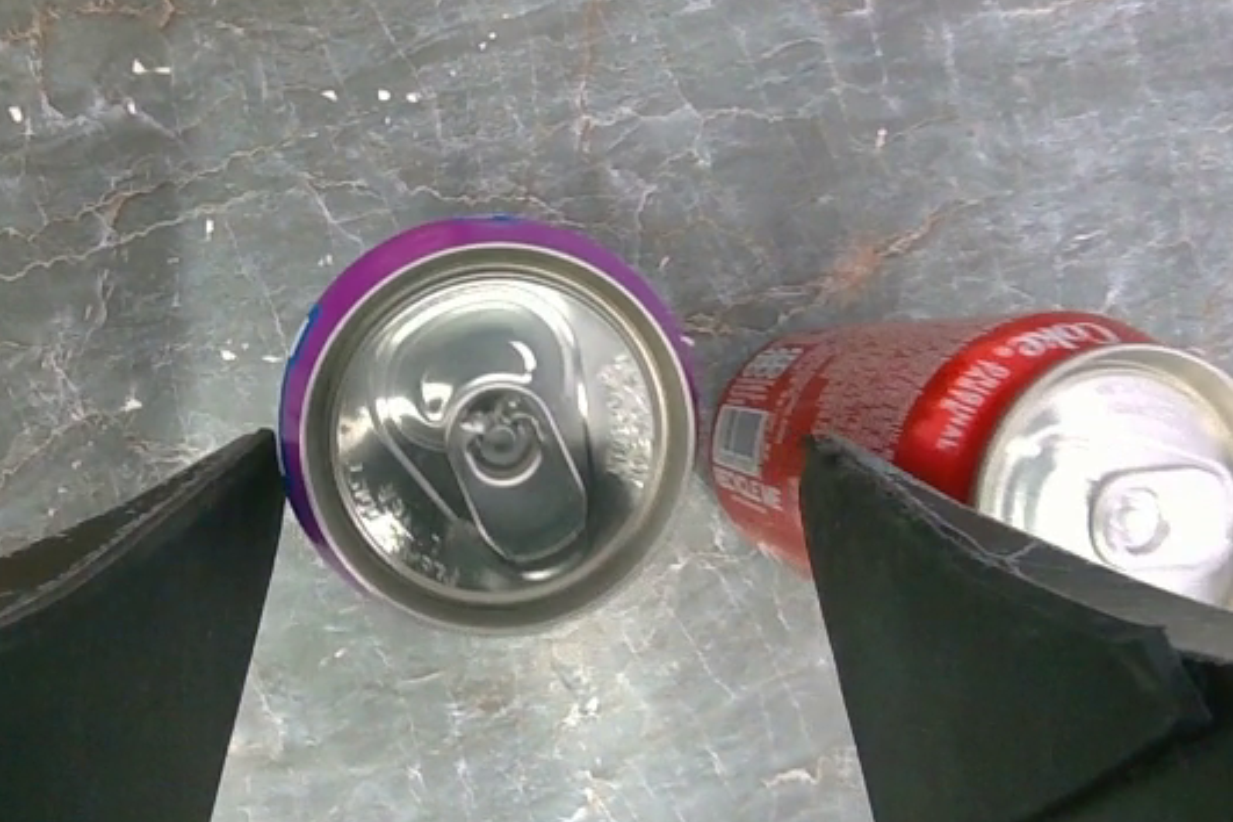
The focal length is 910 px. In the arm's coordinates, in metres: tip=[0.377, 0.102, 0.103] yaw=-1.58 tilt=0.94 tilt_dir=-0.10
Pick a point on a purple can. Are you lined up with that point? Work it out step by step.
Purple can: at (488, 435)
Where the gripper would land if lowered vertically: (539, 465)
Error right in the picture ≈ -0.010 m
Error up in the picture ≈ 0.006 m
Picture right, in the arm's axes = (cos(yaw), sin(yaw)) = (cos(-1.58), sin(-1.58)) = (-0.009, -1.000)
Picture up, in the arm's axes = (-sin(yaw), cos(yaw)) = (1.000, -0.009)
Move = error right × picture right + error up × picture up = -0.010 × (-0.009, -1.000) + 0.006 × (1.000, -0.009) = (0.006, 0.010) m
New position = tip + move = (0.377, 0.102) + (0.006, 0.010) = (0.383, 0.112) m
Distance to move = √(0.006² + 0.010²) = 0.012 m
Lined up (within 0.02 m)? 0.012 < 0.02, so yes
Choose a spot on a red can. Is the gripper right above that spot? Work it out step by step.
Red can: at (899, 414)
Where the gripper would land if lowered vertically: (539, 465)
Error right in the picture ≈ 0.059 m
Error up in the picture ≈ 0.009 m
Picture right, in the arm's axes = (cos(yaw), sin(yaw)) = (cos(-1.58), sin(-1.58)) = (-0.009, -1.000)
Picture up, in the arm's axes = (-sin(yaw), cos(yaw)) = (1.000, -0.009)
Move = error right × picture right + error up × picture up = 0.059 × (-0.009, -1.000) + 0.009 × (1.000, -0.009) = (0.008, -0.059) m
New position = tip + move = (0.377, 0.102) + (0.008, -0.059) = (0.385, 0.043) m
Distance to move = √(0.008² + (-0.059)²) = 0.060 m
Lined up (within 0.02 m)? 0.060 ≥ 0.02, so no
